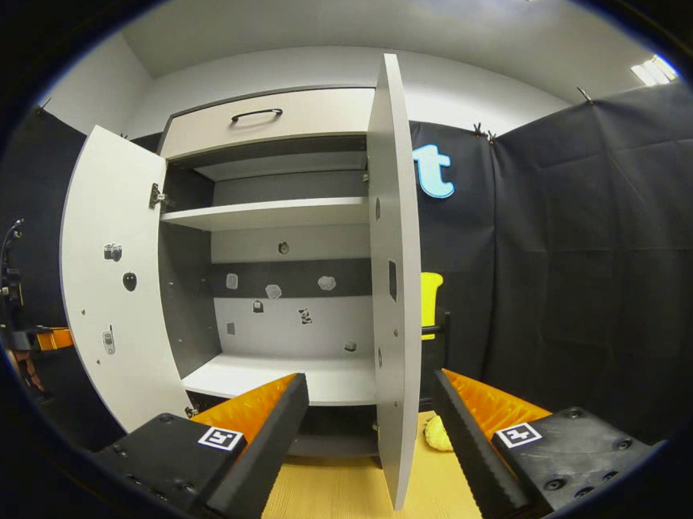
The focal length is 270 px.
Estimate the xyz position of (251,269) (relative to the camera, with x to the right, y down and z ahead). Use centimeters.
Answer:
(-27.7, 3.4, 71.2)

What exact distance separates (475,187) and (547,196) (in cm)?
32.2

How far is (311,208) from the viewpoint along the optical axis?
1.588 ft

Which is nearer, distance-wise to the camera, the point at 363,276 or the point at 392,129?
the point at 392,129

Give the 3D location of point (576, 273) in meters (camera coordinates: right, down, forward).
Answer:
(0.773, 0.057, 0.614)

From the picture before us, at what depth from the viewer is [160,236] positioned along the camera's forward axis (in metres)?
0.43

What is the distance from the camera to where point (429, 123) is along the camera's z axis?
951 mm

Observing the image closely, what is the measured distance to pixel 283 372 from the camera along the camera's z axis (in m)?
0.59

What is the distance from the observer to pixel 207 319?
0.64m

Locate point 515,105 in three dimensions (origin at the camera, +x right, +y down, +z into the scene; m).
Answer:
(0.981, -1.066, 1.023)

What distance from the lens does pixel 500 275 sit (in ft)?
3.15

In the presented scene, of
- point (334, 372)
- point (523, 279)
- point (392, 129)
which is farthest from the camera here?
point (523, 279)

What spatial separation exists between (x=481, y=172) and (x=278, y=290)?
0.98 metres

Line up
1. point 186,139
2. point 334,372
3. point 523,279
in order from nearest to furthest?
1. point 186,139
2. point 334,372
3. point 523,279

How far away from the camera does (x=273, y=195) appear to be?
71.1cm

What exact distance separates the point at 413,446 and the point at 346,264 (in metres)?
0.57

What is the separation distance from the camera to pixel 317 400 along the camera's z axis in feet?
1.48

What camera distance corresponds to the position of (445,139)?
0.95 metres

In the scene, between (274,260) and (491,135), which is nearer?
(274,260)

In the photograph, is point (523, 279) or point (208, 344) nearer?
point (208, 344)

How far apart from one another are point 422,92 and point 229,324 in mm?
1399

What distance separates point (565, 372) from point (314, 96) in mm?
1217

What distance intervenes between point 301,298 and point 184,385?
428mm
